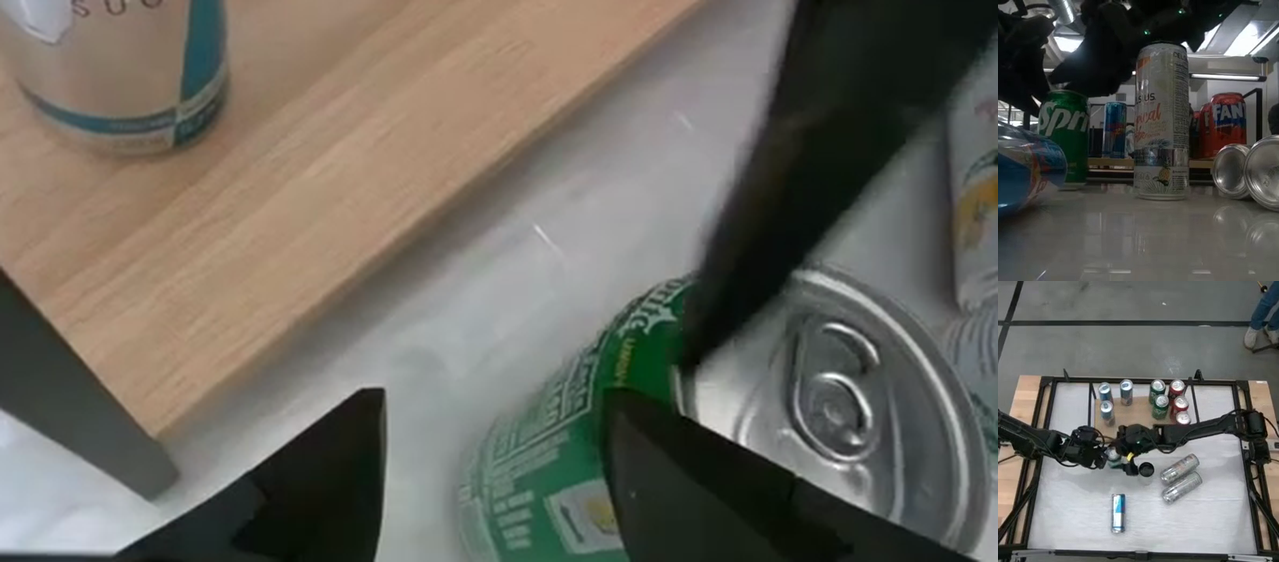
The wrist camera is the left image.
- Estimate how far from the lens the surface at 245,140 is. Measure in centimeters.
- About 18.0 centimeters
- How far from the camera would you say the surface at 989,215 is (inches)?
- About 11.2 inches
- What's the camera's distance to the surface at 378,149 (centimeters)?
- About 19.3 centimeters
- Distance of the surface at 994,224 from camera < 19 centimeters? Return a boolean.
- False
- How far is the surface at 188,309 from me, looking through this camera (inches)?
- About 6.2 inches
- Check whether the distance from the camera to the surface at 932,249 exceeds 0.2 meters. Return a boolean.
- True
